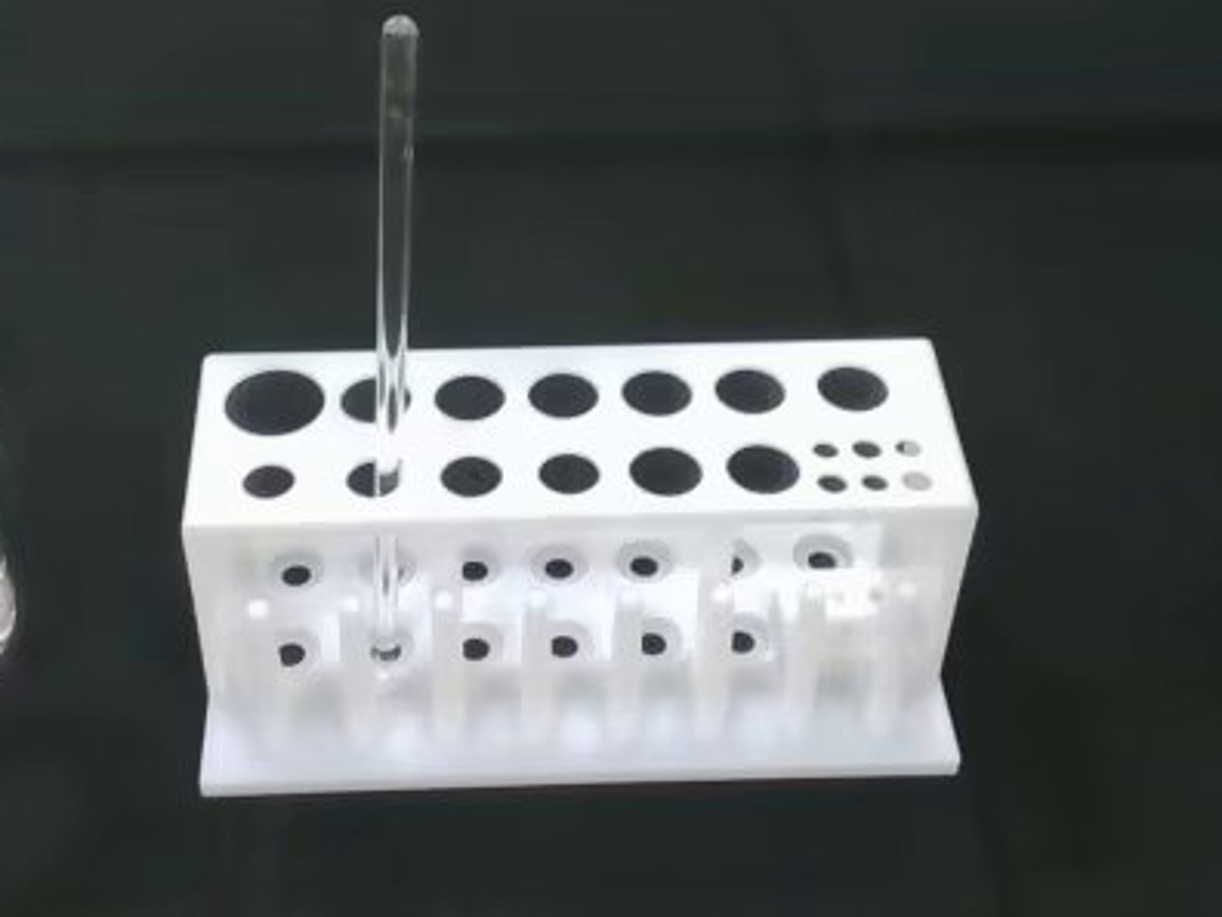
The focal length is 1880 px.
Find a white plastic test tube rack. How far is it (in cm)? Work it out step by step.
Pixel: (683, 560)
Edge pixels: (193, 576), (965, 555)
Size in the image = √((965 - 193)² + (576 - 555)²) = 772 px
Actual size ≈ 22.5 cm
Distance from the camera = focal length · actual size / size in the image = 1880 · 22.5 / 772 = 54.8 cm
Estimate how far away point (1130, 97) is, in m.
0.83
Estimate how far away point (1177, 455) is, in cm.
67.5
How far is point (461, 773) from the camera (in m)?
0.57
